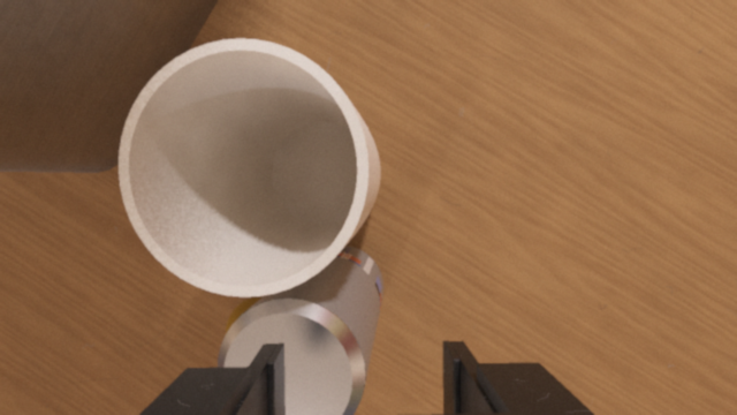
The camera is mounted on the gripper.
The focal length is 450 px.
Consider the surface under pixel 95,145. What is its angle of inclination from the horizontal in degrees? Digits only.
90
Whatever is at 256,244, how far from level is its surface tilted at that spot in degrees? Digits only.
89
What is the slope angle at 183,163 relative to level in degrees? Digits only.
90
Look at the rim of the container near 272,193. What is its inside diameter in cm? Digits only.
7.4
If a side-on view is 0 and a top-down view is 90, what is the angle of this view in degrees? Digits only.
84
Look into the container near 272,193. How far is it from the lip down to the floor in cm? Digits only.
13.8
